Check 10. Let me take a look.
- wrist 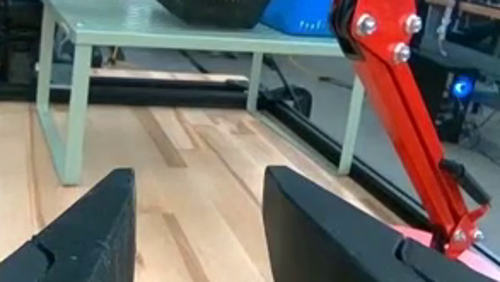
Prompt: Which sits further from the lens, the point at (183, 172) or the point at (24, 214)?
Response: The point at (183, 172)

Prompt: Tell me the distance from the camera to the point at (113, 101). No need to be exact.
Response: 757 millimetres

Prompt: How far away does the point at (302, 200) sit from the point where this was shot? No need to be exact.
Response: 95 millimetres

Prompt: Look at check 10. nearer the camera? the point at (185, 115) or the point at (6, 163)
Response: The point at (6, 163)

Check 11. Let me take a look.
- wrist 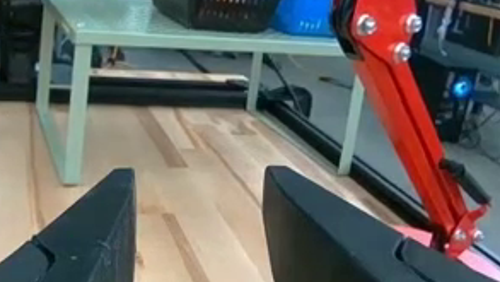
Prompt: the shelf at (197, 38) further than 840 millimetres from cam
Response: No

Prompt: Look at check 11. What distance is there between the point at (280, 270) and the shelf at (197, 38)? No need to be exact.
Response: 429 millimetres

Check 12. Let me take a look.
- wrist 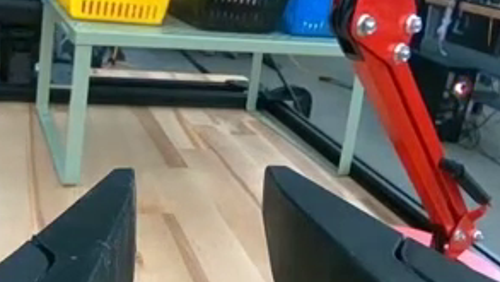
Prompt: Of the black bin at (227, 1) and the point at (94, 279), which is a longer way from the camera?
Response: The black bin at (227, 1)

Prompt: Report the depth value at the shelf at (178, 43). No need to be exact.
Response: 498 millimetres

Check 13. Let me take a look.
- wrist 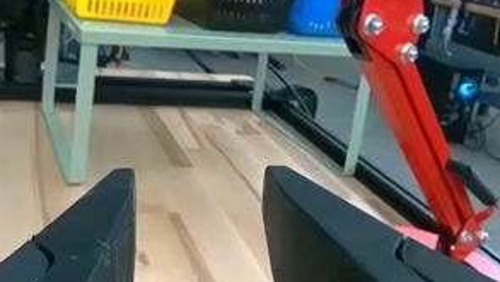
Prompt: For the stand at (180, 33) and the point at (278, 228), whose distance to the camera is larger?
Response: The stand at (180, 33)

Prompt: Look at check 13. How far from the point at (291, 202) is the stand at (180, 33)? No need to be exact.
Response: 440 millimetres

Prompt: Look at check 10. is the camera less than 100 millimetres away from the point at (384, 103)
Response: No

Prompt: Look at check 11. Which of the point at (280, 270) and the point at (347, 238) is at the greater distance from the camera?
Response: The point at (280, 270)

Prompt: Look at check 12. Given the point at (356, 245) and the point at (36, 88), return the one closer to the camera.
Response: The point at (356, 245)

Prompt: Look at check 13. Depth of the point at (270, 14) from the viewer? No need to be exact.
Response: 580 millimetres

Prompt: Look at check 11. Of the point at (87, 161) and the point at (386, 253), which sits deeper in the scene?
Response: The point at (87, 161)

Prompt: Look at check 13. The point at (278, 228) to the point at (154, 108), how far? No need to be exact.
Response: 678 millimetres

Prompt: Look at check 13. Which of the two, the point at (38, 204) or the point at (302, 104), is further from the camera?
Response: The point at (302, 104)

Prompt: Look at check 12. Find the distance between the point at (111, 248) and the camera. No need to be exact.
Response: 74 millimetres

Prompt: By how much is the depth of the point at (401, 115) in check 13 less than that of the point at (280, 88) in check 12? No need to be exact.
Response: 553 millimetres

